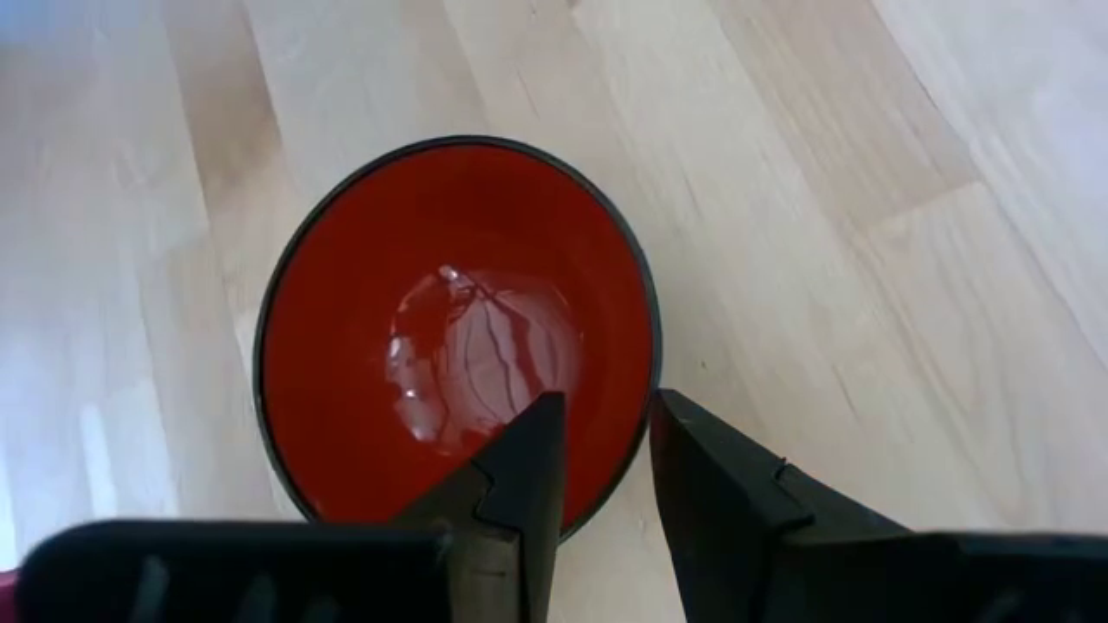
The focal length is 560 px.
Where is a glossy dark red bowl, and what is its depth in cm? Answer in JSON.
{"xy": [459, 295], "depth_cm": 17.6}
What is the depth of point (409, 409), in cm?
17.5
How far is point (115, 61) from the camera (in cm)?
27.8
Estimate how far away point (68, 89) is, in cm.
28.4
